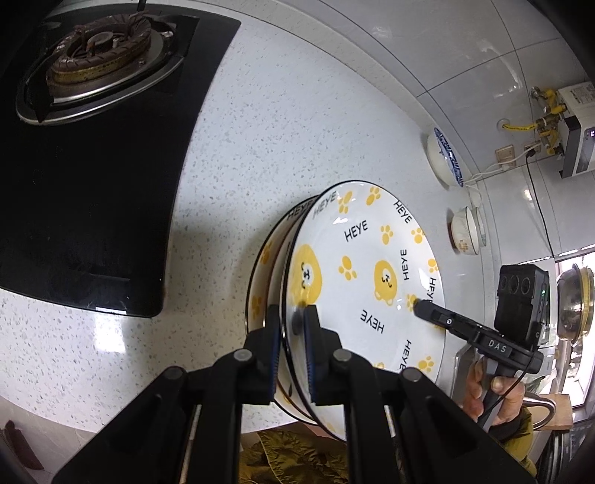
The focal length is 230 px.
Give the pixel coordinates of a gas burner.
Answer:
[93, 67]

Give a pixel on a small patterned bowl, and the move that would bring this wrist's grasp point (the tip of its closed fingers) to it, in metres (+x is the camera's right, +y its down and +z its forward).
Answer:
(463, 234), offset (0.349, -0.067, 0.248)

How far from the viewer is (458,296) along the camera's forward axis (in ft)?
1.33

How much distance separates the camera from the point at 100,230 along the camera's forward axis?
0.10 metres

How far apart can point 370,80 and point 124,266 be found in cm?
51.8

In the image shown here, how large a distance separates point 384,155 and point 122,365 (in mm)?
393

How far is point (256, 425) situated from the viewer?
13.7 centimetres

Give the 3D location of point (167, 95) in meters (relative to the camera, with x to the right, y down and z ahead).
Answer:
(-0.109, -0.131, 0.139)

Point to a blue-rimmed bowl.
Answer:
(444, 156)

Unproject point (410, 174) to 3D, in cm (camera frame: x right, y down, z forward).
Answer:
(20.7, -13.5, 35.6)

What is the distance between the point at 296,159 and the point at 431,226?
296 millimetres

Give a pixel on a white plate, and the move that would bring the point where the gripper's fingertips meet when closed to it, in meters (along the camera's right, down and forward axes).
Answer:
(372, 238), offset (0.071, -0.045, 0.070)

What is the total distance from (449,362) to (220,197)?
1.625 ft

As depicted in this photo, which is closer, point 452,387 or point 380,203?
point 380,203

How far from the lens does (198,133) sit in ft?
0.51

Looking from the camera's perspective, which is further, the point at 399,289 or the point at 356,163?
the point at 356,163

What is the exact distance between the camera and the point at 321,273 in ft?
0.54

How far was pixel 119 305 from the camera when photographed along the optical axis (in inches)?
4.14

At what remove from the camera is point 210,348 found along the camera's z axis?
0.442 ft

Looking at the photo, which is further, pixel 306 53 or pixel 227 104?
pixel 306 53

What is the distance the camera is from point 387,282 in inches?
8.15
